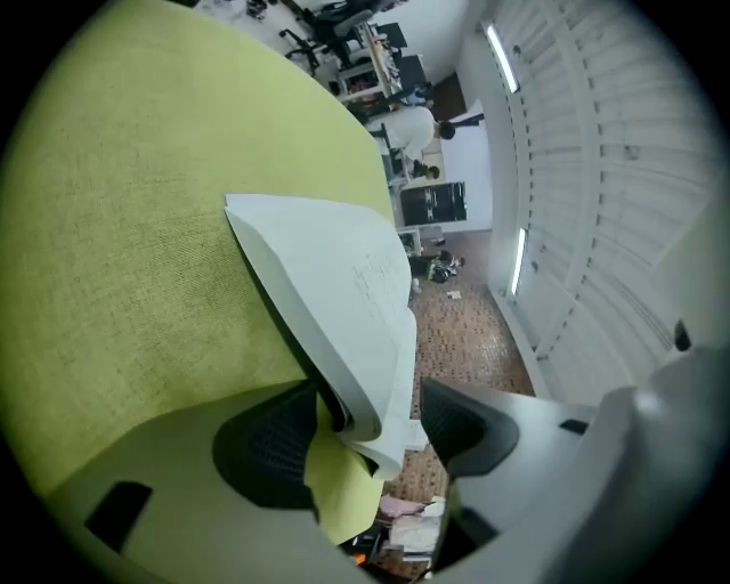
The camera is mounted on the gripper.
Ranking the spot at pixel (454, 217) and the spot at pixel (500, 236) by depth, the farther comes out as the spot at pixel (454, 217).
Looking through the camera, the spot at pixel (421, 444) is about 4.9ft away.
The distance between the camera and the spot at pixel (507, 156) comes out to 7.3ft.
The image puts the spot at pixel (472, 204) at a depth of 22.4ft.
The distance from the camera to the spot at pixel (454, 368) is 8.1ft.
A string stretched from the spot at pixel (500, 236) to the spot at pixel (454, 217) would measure 17.7ft.
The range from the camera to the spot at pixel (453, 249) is 20.6ft.
